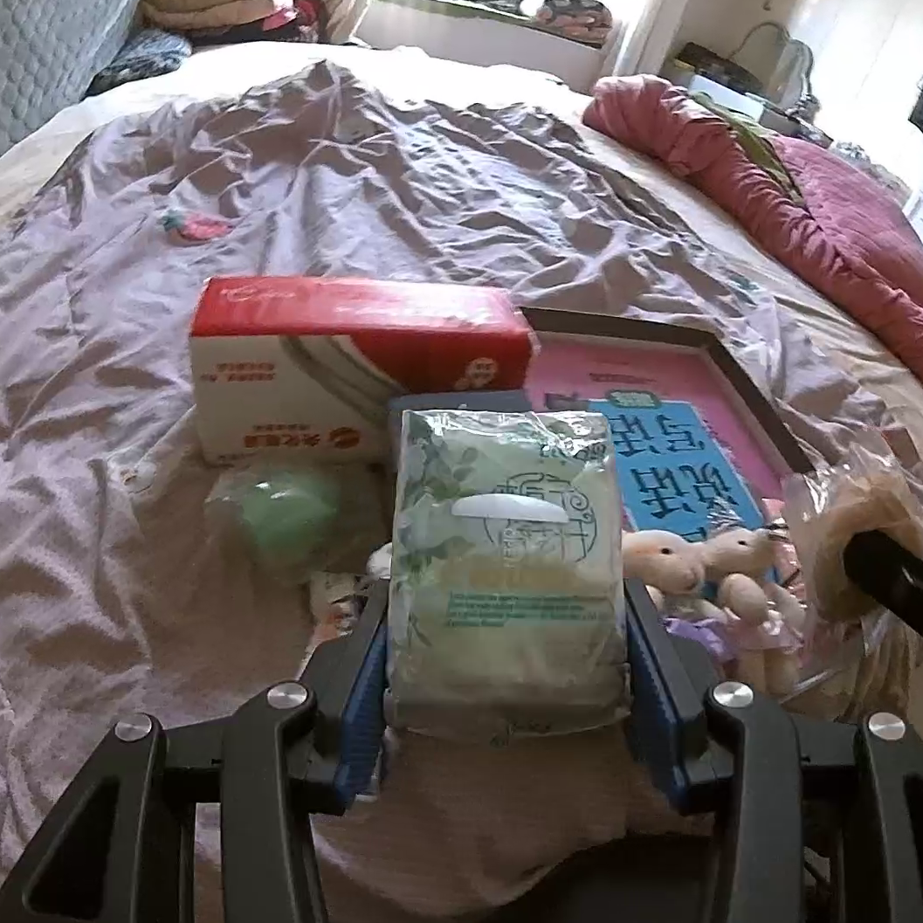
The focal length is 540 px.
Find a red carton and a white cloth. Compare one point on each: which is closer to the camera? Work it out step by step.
Red carton: pixel (297, 361), depth ≈ 23.4 cm
White cloth: pixel (646, 30), depth ≈ 227.2 cm
Depths: 23.4 < 227.2
Answer: red carton
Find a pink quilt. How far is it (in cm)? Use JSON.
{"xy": [850, 244], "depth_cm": 78.3}
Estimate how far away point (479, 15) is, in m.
2.170
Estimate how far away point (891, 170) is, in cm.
185.8
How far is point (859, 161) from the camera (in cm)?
196.8
